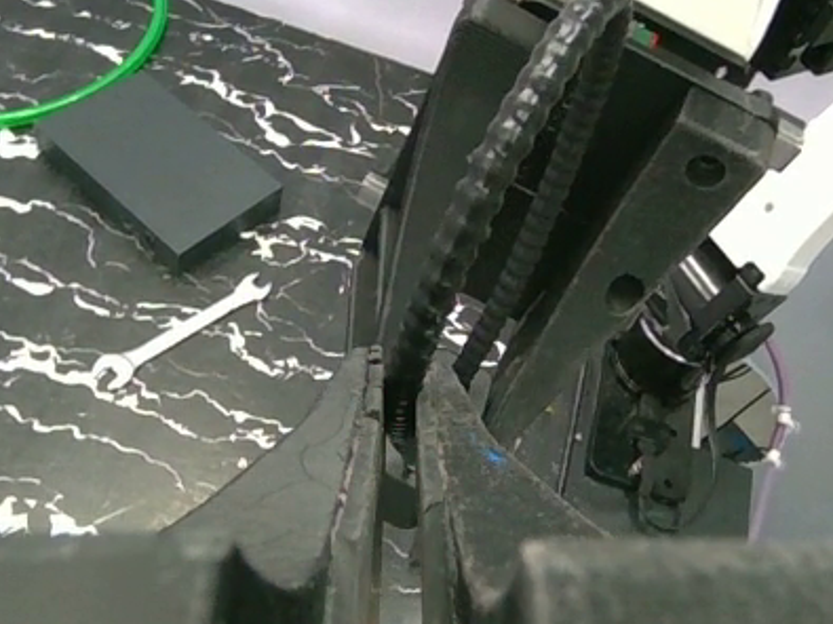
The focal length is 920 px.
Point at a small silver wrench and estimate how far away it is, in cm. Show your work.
Location: (117, 365)
Edge pixels: (98, 381), (258, 280)
Size in the image = √((258 − 98)² + (381 − 280)²) = 189 px
True size ≈ 12.9 cm
Depth = focal length × true size / size in the image = 920 × 12.9 / 189 = 62.8 cm
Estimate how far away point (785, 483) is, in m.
0.638
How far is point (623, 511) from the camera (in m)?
0.599
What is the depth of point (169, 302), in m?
0.622
